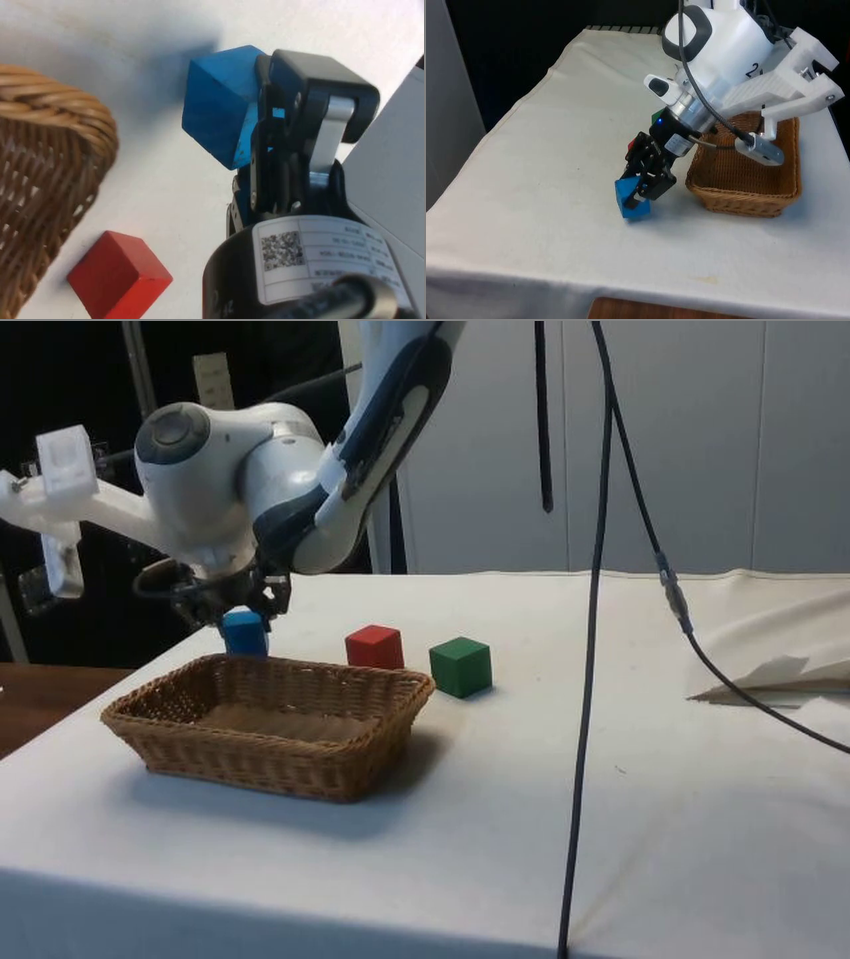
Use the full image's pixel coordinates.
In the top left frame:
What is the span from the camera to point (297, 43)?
327mm

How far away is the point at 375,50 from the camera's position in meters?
0.437

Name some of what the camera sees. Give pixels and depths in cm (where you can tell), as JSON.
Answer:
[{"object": "blue cube", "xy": [219, 102]}, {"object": "red cube", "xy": [119, 274], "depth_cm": 29.4}]

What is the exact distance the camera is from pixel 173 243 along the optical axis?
15.72 inches

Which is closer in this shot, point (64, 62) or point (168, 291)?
point (64, 62)

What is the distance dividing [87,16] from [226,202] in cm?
26.3

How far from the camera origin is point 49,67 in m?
0.197

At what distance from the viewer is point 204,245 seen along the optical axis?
45.2cm

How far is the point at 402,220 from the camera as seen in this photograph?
117.7 centimetres

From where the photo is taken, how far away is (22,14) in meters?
0.174

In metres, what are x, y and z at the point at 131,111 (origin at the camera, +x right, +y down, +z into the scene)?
(-0.051, -0.034, 0.251)

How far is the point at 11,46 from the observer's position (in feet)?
0.588

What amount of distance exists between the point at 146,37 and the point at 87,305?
19.5 cm

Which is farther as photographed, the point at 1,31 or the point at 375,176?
the point at 375,176

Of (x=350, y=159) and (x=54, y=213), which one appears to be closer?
(x=54, y=213)

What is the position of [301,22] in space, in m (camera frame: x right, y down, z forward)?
(0.068, -0.111, 0.314)

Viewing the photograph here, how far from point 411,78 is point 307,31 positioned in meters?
0.958
